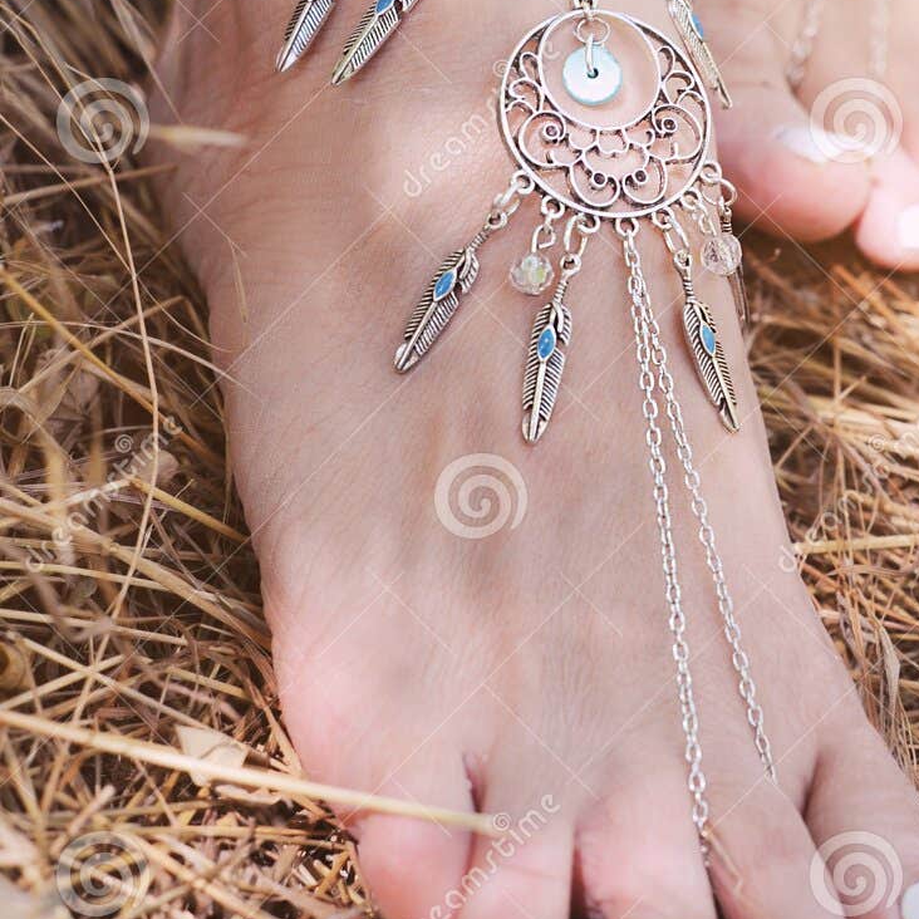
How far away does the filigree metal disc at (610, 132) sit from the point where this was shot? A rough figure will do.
38 centimetres

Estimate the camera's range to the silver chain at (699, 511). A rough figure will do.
38 centimetres

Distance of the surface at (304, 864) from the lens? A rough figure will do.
35 centimetres

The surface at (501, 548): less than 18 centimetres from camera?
nope

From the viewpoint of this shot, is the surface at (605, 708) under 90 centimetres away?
yep

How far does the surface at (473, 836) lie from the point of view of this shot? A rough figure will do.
35 centimetres

